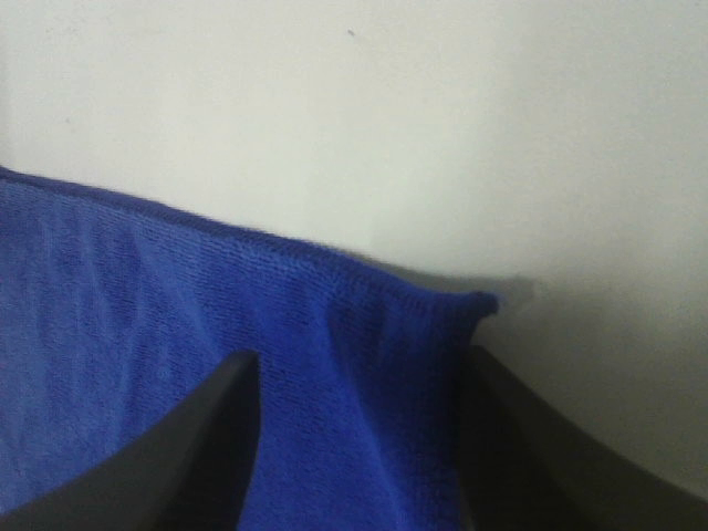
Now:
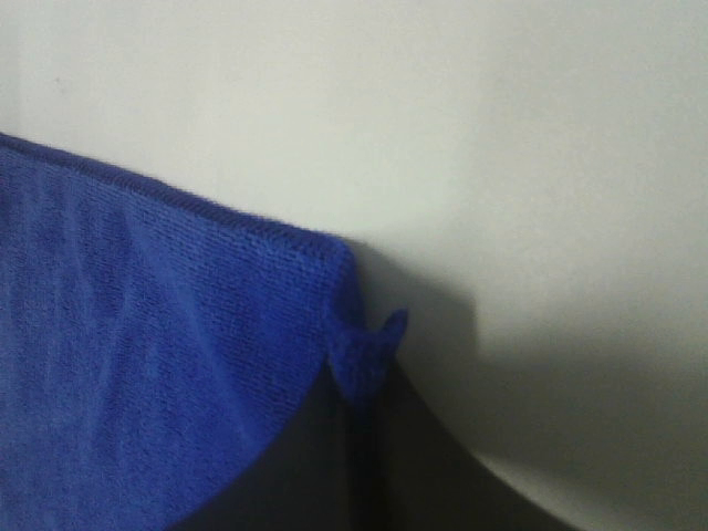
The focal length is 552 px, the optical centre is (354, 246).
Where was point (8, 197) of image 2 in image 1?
[29, 228]
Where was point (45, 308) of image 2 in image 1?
[68, 325]
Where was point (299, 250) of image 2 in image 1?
[277, 252]
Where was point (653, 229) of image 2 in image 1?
[554, 209]
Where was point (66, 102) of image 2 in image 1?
[76, 140]
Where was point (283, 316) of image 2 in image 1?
[271, 311]
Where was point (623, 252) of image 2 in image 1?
[534, 231]
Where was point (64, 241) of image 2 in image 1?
[82, 264]
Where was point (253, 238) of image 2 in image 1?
[240, 244]
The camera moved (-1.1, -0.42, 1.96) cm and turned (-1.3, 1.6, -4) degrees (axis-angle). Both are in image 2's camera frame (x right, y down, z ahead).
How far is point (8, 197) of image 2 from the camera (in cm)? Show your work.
Same point in image 1: (29, 228)
Lens distortion: small
Corrected for the turn = (29, 228) rotated by (1.3, -1.6, 4) degrees = (10, 191)
Shift in y = 191 - 197 = -6 px, too small to triangulate
Depth by eye ≈ 21.8 cm
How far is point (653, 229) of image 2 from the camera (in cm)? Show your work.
Same point in image 1: (554, 209)
Lens distortion: small
Corrected for the turn = (554, 209) rotated by (1.3, -1.6, 4) degrees = (540, 210)
Shift in x = 540 - 653 = -113 px
Pixels from centre = 540 - 354 = 186 px
Depth = (focal length * move right - pixels from centre * move ahead) / shift = (552 * (-1.1) - 186 * 1.96) / (-113) = (-607.2 - 364.56) / (-113) = -971.76 / (-113) = 8.6 cm
